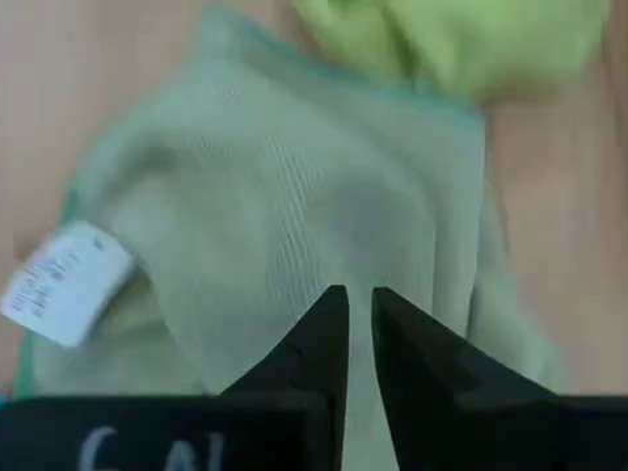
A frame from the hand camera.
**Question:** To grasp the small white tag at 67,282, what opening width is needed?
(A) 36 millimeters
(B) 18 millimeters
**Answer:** A

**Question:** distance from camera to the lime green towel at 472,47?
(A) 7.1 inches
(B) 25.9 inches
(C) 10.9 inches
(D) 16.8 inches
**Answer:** A

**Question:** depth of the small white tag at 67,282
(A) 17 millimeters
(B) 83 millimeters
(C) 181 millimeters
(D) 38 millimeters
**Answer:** C

